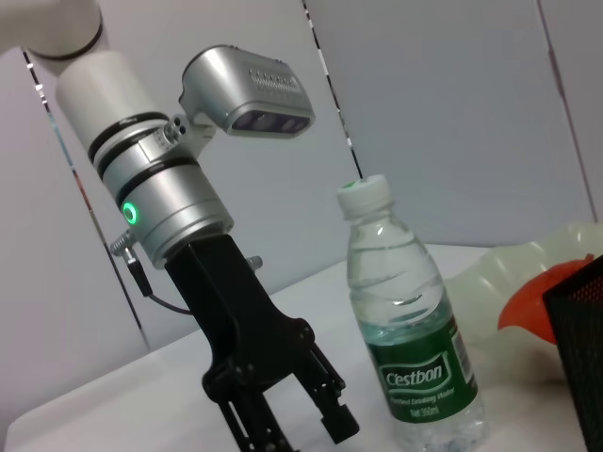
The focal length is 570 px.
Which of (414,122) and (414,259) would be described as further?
(414,122)

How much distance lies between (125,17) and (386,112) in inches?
15.15

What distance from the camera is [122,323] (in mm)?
817

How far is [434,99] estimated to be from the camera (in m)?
0.71

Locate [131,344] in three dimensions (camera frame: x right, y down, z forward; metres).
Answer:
(-0.252, 0.168, 0.822)

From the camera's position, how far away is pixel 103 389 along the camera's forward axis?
0.72 m

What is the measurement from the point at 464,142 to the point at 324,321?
0.28m

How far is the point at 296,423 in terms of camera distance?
46.3cm

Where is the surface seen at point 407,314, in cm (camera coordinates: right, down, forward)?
(5.9, 5.2, 33.7)

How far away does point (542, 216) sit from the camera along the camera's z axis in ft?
2.10

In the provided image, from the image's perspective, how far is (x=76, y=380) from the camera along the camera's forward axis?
794 millimetres

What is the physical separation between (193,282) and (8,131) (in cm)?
55.0

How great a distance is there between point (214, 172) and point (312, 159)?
15.8cm

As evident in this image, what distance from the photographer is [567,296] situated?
275 mm

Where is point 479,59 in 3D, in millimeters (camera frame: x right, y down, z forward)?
(187, -183, 629)

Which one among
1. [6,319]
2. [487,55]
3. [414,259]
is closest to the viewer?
[414,259]

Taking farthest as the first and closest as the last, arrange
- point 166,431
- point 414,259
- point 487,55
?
point 487,55 → point 166,431 → point 414,259

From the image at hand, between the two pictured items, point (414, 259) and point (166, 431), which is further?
point (166, 431)

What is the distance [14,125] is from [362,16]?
0.48 metres

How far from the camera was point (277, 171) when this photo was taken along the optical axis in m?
0.88

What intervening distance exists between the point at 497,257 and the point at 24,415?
604 mm

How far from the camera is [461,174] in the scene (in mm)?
726

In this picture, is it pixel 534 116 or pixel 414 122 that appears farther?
pixel 414 122
